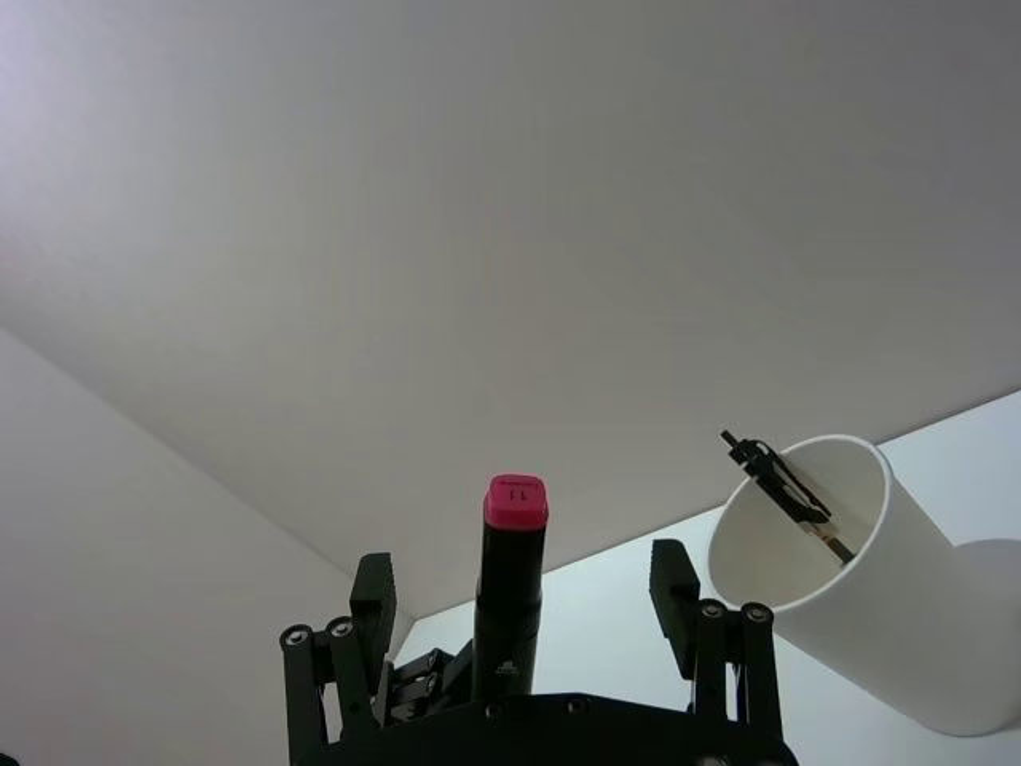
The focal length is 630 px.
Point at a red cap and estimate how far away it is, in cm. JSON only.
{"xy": [516, 506], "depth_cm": 14.3}
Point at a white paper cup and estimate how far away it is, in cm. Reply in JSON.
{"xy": [898, 621], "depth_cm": 22.7}
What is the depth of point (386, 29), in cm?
34.6
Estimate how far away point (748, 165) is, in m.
0.321
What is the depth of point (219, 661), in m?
0.722
